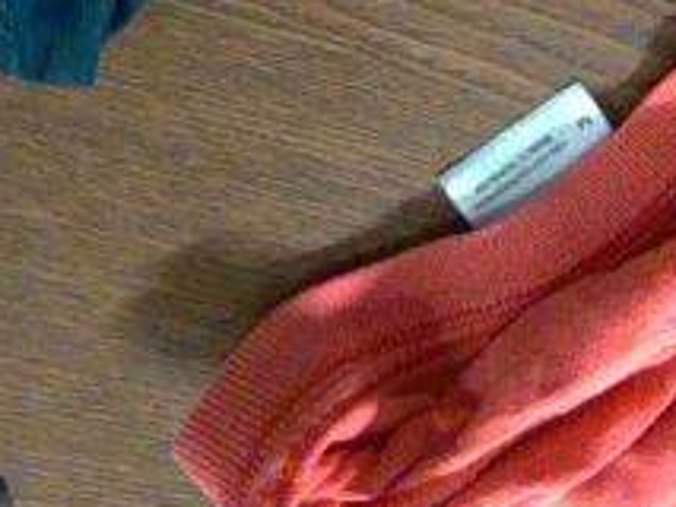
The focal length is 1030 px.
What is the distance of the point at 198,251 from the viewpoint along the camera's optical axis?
20.2 centimetres

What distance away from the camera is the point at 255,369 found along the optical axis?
0.202m

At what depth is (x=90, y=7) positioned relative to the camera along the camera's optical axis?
16.4 cm

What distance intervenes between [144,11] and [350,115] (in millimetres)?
40

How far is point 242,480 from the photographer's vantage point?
0.200 meters

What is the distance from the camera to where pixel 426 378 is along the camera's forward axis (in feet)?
0.647

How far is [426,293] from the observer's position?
19.8 cm

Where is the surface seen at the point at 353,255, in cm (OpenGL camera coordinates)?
(0.4, 0.0, -20.3)

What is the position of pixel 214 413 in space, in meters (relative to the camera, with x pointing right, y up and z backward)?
(-0.022, -0.030, -0.204)

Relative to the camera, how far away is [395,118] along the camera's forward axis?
19.3 centimetres

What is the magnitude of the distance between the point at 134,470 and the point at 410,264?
6.9cm

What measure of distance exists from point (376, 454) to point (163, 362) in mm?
45

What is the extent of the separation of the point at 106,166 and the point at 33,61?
1.28 inches

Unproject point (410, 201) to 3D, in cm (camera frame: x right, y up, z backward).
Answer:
(1.4, 1.0, -19.9)

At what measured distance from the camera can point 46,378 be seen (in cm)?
21.0

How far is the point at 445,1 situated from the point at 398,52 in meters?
0.013

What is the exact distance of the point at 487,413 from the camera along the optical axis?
18.7 centimetres

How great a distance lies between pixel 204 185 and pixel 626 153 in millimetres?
79
